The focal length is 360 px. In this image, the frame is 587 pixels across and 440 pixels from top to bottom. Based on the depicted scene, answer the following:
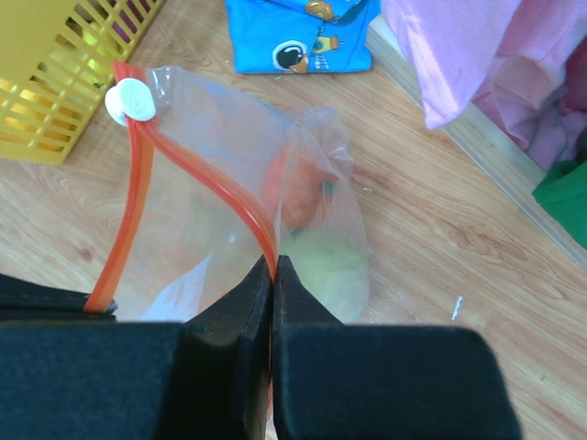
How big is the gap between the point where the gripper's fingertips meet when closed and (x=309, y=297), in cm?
5.3

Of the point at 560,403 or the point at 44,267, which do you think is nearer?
the point at 560,403

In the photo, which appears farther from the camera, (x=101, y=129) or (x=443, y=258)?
(x=101, y=129)

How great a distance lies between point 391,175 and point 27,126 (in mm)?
371

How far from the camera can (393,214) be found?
0.39 m

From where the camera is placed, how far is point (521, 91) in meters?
0.26

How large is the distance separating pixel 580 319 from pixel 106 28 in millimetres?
570

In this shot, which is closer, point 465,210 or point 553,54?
point 553,54

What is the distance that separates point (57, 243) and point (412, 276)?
0.41 metres

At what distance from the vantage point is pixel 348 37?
39.9 centimetres

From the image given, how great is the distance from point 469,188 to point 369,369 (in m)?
0.40

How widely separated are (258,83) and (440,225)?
10.19 inches

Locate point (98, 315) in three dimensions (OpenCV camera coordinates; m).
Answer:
(-0.092, 0.047, 0.170)

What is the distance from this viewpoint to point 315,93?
0.41 meters

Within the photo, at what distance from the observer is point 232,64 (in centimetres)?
41.6

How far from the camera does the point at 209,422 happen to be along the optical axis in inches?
1.83

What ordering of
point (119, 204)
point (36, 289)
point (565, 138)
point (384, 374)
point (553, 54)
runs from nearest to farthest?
point (384, 374) < point (36, 289) < point (553, 54) < point (565, 138) < point (119, 204)

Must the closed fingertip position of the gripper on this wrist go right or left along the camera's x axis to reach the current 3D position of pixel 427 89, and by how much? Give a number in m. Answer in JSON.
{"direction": "right", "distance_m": 0.083}

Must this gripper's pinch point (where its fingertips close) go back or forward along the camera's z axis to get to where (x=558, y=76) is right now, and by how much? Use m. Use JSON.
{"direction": "forward", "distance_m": 0.045}

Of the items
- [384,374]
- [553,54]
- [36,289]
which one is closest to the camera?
[384,374]

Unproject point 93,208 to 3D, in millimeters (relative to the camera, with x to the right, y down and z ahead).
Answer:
(-232, -11, 416)

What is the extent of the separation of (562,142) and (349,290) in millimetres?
253

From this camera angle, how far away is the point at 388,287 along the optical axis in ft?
1.25

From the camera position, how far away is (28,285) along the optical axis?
14.7cm

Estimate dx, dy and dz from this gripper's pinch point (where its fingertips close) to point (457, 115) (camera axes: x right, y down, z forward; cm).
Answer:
(9.3, -7.3, 3.6)

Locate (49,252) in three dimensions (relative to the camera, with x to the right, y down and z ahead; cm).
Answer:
(-28.3, 4.1, 41.5)

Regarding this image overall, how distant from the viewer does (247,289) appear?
0.10 meters
